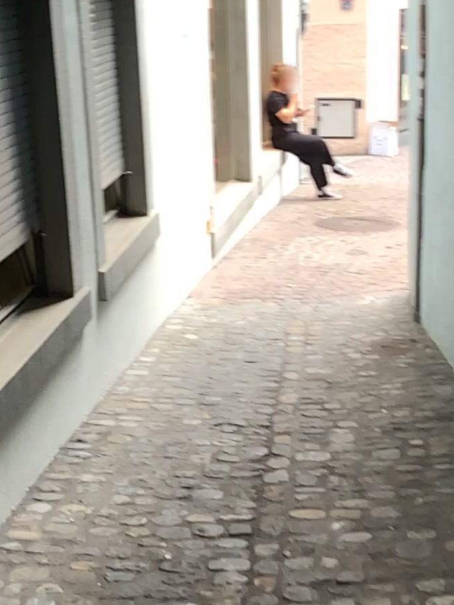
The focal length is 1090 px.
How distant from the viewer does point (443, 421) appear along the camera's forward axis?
14.5ft

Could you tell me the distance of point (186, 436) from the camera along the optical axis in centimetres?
434

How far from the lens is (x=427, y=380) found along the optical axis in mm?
4941

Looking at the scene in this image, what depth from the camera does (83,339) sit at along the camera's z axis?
4.47 m

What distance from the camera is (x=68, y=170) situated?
14.1 feet

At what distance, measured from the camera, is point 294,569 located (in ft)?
10.6

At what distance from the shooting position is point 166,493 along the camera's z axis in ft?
12.5

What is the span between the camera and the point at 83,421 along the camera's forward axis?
448 centimetres

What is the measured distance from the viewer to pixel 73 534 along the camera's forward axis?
3498 mm
